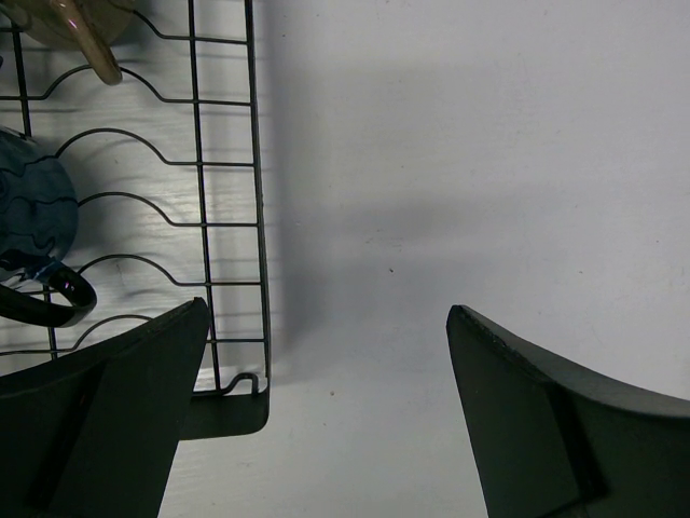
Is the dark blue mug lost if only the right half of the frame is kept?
yes
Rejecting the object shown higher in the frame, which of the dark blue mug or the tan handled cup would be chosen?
the dark blue mug
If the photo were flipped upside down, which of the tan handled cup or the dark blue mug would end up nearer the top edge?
the dark blue mug
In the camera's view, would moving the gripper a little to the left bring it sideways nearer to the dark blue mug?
yes
